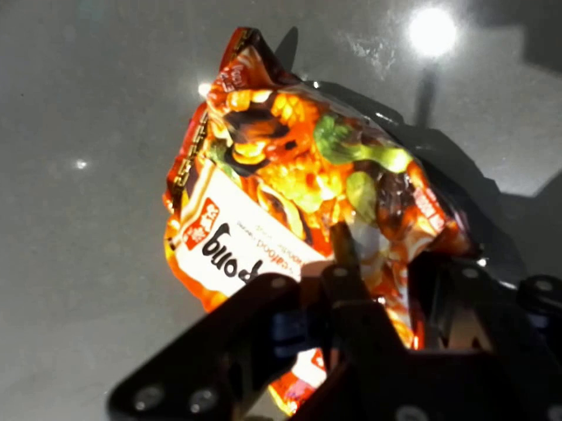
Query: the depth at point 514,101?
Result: 0.172 metres
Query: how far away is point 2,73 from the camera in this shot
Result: 0.378 metres
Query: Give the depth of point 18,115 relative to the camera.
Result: 0.371 metres
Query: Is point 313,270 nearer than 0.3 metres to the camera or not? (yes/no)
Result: yes
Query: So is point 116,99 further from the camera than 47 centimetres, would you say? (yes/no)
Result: no
